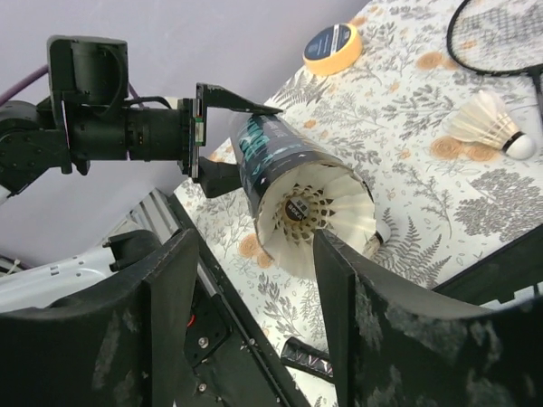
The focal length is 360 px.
**Question:** How much do the fingers need to go left or right to get in line with the white shuttlecock at 483,121? Use inches.
**Answer:** Seen from the wrist camera, the white shuttlecock at 483,121 is offset from the fingertips by 10.3 inches right.

**Question:** Would the white shuttlecock at 483,121 remain out ahead of the end effector after it moves 5 inches forward?
**Answer:** Yes

